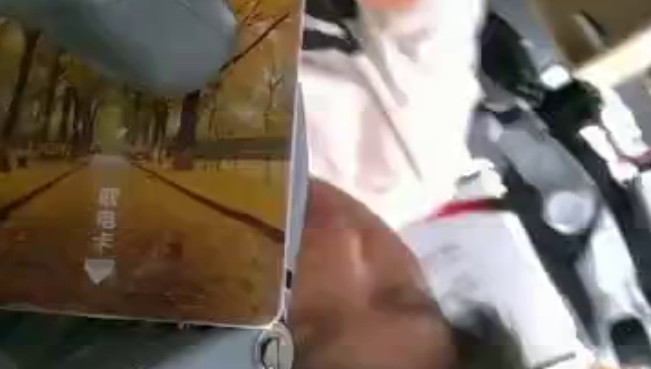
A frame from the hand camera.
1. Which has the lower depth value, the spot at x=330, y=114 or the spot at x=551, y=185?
the spot at x=330, y=114
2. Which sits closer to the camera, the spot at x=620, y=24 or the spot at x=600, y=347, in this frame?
the spot at x=600, y=347
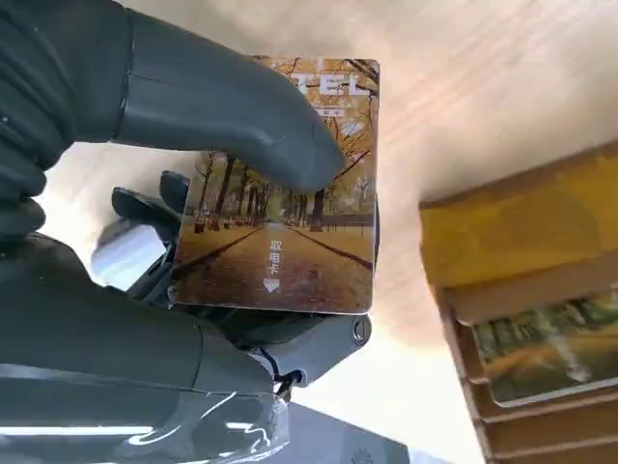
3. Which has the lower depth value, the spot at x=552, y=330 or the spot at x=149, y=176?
the spot at x=552, y=330
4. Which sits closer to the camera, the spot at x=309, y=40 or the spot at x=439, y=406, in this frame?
the spot at x=309, y=40
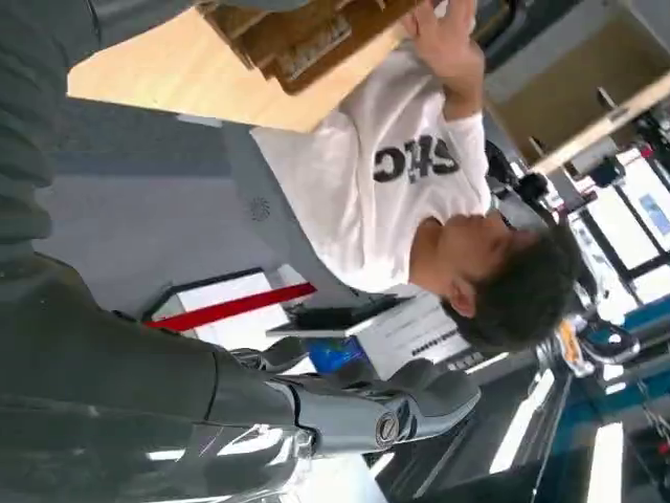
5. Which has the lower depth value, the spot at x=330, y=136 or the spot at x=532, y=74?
the spot at x=330, y=136
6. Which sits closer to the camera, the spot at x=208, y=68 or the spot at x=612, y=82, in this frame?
the spot at x=208, y=68
